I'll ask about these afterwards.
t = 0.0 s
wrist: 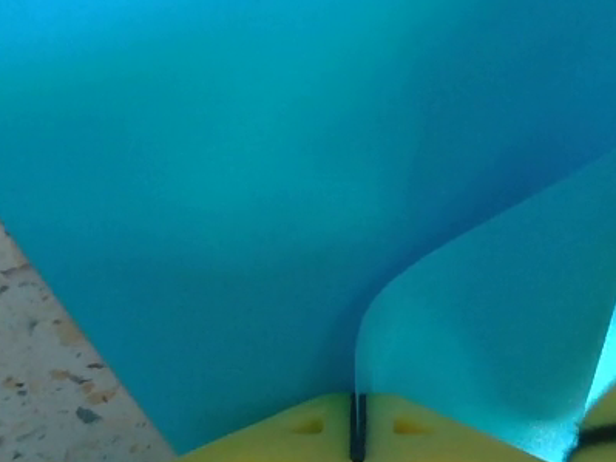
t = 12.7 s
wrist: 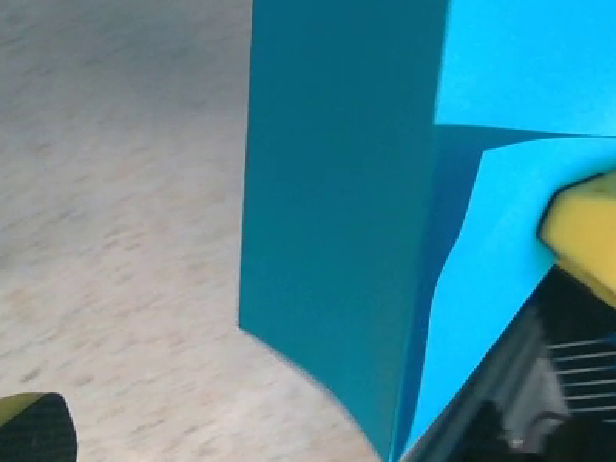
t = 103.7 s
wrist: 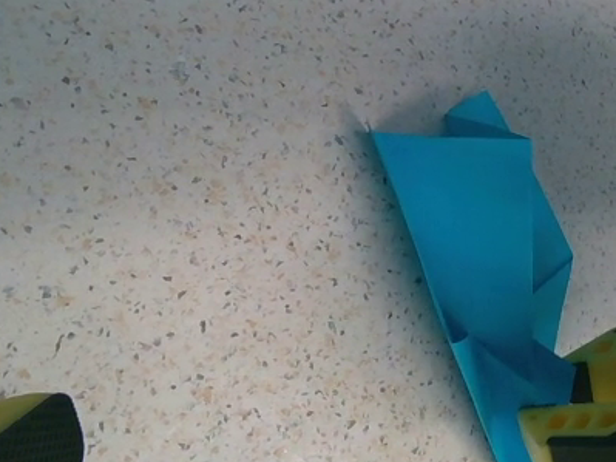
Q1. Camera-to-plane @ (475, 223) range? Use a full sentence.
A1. The plane @ (475, 223) sits 26.9 cm from the camera.

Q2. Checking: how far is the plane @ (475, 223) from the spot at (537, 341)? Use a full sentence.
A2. The distance separating the plane @ (475, 223) and the spot at (537, 341) is roughly 6.5 cm.

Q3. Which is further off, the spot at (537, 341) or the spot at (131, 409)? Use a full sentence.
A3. Looking at the spot at (537, 341) and the spot at (131, 409), the one further back is the spot at (537, 341).

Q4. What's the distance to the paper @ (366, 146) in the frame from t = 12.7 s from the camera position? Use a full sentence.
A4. Measured from the camera, the paper @ (366, 146) in the frame from t = 12.7 s is 13.8 cm away.

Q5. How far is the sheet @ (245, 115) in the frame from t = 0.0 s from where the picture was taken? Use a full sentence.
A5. The depth of the sheet @ (245, 115) in the frame from t = 0.0 s is 8.1 cm.

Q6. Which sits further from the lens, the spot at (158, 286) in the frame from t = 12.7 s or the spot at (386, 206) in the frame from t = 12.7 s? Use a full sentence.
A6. Of the spot at (386, 206) in the frame from t = 12.7 s and the spot at (158, 286) in the frame from t = 12.7 s, the one farther from the camera is the spot at (158, 286) in the frame from t = 12.7 s.

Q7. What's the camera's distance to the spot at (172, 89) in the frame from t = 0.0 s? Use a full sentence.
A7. The range from the camera to the spot at (172, 89) in the frame from t = 0.0 s is 7.8 cm.

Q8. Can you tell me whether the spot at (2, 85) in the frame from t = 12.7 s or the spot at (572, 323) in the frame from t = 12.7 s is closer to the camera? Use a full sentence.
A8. For the spot at (2, 85) in the frame from t = 12.7 s versus the spot at (572, 323) in the frame from t = 12.7 s, closer to the camera is the spot at (2, 85) in the frame from t = 12.7 s.

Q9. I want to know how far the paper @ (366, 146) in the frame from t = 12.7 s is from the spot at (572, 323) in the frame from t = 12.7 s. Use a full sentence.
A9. The paper @ (366, 146) in the frame from t = 12.7 s and the spot at (572, 323) in the frame from t = 12.7 s sit about 70.5 cm from each other.

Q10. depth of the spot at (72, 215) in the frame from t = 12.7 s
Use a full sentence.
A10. The estimated depth of the spot at (72, 215) in the frame from t = 12.7 s from the camera is 28.7 cm.

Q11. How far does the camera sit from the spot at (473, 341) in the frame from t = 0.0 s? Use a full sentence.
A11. The spot at (473, 341) in the frame from t = 0.0 s appears at a camera distance of 9.8 cm.

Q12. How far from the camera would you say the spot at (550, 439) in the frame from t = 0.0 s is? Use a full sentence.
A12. Measured from the camera, the spot at (550, 439) in the frame from t = 0.0 s is 10.8 cm away.

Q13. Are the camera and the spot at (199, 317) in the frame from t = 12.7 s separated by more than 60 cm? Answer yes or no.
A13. No

